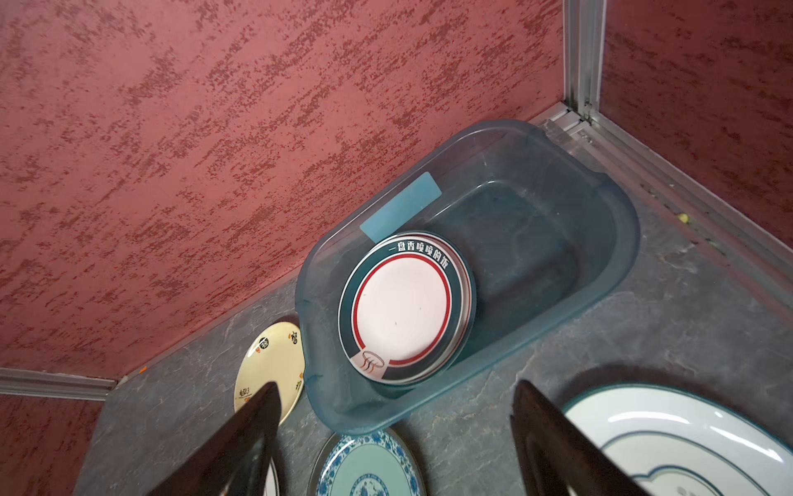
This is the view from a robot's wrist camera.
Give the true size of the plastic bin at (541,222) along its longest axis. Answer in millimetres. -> 358 millimetres
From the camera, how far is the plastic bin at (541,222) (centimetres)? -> 35.0 centimetres
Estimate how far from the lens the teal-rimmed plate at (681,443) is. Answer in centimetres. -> 21.4 centimetres
